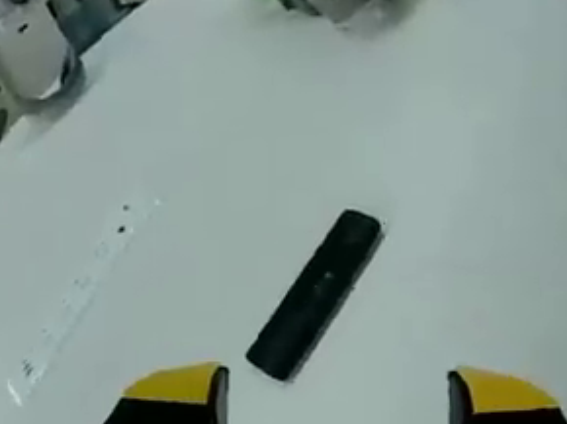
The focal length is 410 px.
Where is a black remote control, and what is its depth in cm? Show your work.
Location: (317, 292)
Opposite edges: (296, 279), (338, 308)
Apparent size = √((338 − 296)² + (308 − 279)²) = 51 px
Real size ≈ 4.0 cm
Distance from the camera = focal length × real size ÷ apparent size = 410 × 4.0 ÷ 51 = 32.2 cm
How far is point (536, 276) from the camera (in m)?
0.28
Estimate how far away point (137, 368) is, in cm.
29.9
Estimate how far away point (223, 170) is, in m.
0.44
